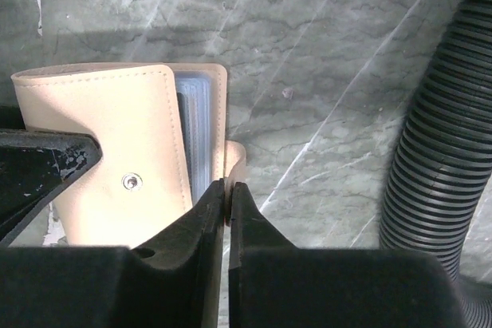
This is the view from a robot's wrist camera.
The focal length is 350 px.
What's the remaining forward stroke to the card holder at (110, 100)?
Along where the gripper points, the separation between its tips and the card holder at (110, 100) is 2.0 centimeters.
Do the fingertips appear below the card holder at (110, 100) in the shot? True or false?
True.
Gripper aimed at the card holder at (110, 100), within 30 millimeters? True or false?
False.
